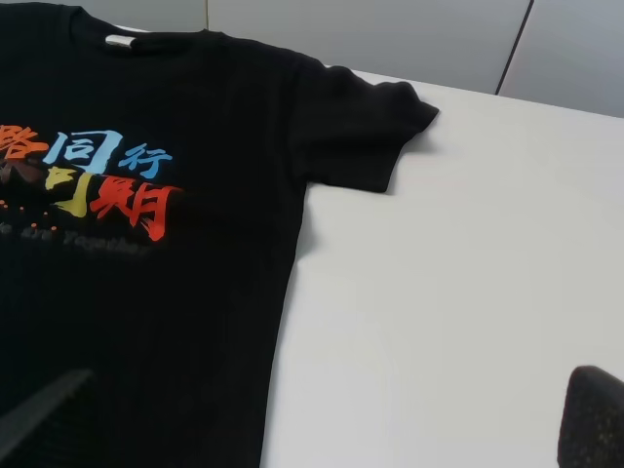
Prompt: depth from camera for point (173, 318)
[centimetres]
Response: 40.6 cm.

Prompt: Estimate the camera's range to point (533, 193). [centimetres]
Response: The depth is 54.2 cm.

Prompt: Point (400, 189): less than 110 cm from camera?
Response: Yes

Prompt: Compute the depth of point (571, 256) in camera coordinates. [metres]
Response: Looks like 0.497 m.

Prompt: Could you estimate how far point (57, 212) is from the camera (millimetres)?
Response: I'd estimate 455 mm.

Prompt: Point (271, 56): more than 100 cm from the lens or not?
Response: No

